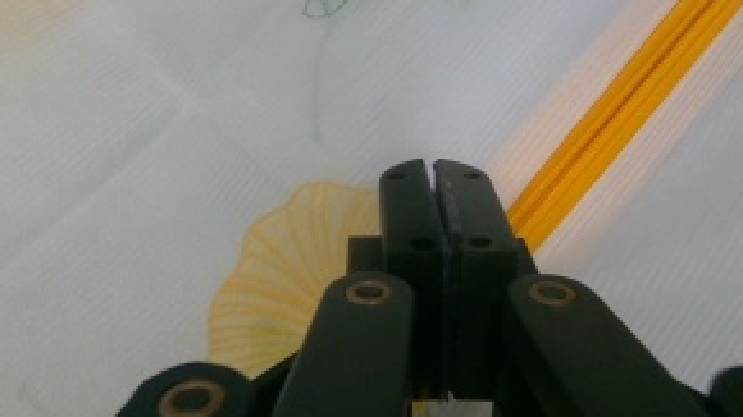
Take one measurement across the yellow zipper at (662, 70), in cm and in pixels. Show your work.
Physical size: about 1.1 cm
Edges: (639, 51), (676, 82)
Apparent size = sqrt((676 - 639)^2 + (82 - 51)^2) = 48 px
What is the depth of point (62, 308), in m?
0.109
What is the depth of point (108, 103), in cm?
12.0
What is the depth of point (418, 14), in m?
0.125
